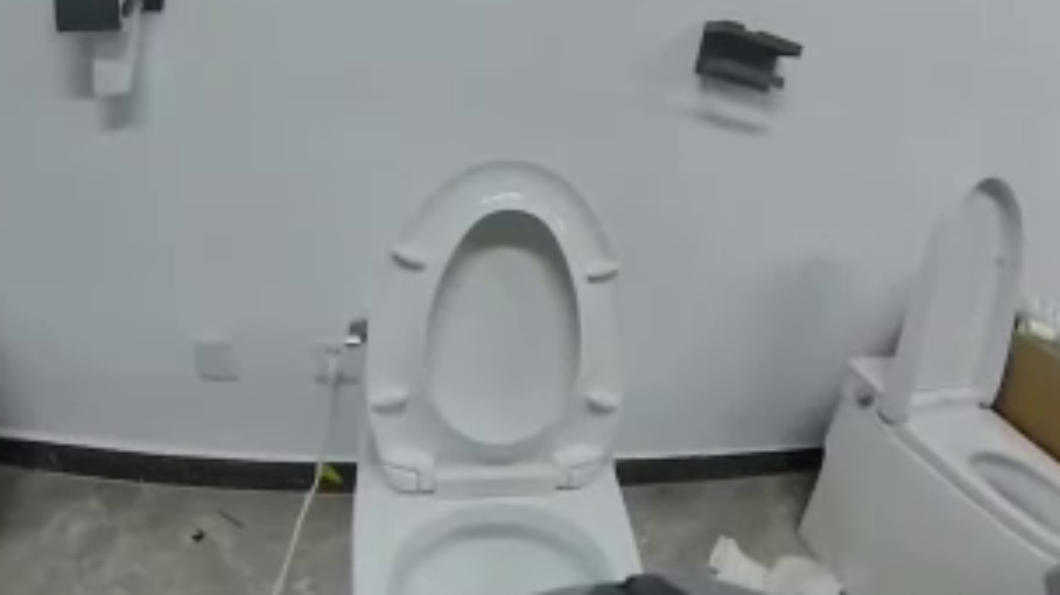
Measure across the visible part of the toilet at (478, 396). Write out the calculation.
Physical span ≈ 35.5 cm
Edge pixels: (363, 405), (621, 386)
Span in the image = √((621 − 363)² + (405 − 386)²) = 259 px
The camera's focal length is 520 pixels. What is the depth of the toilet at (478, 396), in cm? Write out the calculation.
Depth = focal length × physical span / span in the image = 520 × 35.5 / 259 = 71.3 cm
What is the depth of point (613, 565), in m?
0.650
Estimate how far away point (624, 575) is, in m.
0.637
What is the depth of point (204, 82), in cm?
72.3
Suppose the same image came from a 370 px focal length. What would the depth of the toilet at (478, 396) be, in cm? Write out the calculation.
Depth = focal length × physical span / span in the image = 370 × 35.5 / 259 = 50.7 cm
